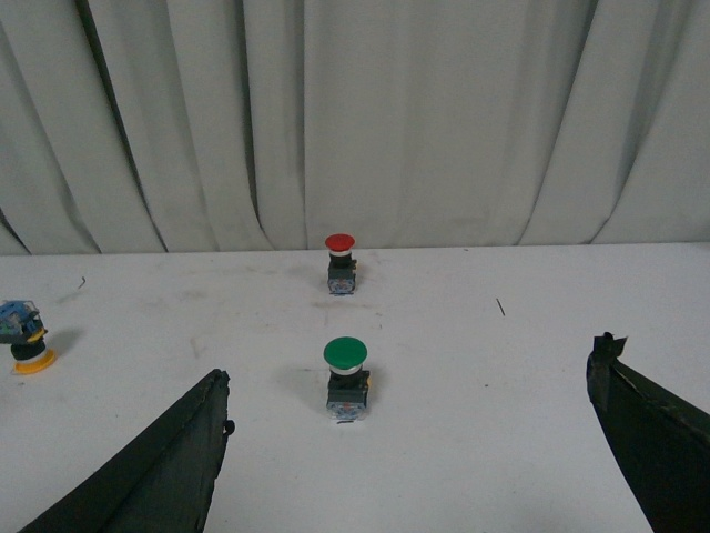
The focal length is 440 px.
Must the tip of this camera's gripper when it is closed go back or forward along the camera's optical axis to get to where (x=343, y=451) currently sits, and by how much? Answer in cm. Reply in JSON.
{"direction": "forward", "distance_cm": 28.8}

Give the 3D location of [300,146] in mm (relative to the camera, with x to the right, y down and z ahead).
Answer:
(-76, -173, 606)

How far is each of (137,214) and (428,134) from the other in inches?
17.71

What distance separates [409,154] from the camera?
60.7 cm

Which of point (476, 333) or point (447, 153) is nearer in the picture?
point (476, 333)

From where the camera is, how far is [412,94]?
0.56 m

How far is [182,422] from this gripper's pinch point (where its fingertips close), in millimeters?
45

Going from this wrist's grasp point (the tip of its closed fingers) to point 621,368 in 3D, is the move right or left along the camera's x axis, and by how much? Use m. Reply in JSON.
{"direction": "right", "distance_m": 0.047}

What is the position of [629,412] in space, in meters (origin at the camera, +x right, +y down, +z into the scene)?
(0.054, 0.028, 0.086)

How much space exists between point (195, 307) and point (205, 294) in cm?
3.0

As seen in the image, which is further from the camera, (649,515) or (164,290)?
(164,290)

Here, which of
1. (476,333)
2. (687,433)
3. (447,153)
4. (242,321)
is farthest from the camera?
(447,153)

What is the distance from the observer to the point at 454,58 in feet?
1.76

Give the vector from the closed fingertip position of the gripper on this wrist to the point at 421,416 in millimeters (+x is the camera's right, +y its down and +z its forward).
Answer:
(54, 115, 319)

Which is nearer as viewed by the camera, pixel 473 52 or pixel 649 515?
pixel 649 515

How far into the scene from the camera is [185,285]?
0.63m

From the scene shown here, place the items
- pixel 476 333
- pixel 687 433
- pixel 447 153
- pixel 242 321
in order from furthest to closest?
pixel 447 153
pixel 242 321
pixel 476 333
pixel 687 433

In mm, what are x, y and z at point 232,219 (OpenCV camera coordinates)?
(-187, -80, 671)

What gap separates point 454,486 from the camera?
0.36 m

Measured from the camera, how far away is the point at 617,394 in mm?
90

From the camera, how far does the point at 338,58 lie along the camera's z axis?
534mm

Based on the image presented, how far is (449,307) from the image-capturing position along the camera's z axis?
57.1cm

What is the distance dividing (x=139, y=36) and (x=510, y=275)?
0.57 m

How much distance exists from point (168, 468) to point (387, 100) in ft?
1.82

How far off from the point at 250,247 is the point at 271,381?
29.9 cm

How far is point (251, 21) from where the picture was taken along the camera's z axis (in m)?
0.51

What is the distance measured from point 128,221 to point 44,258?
175 mm
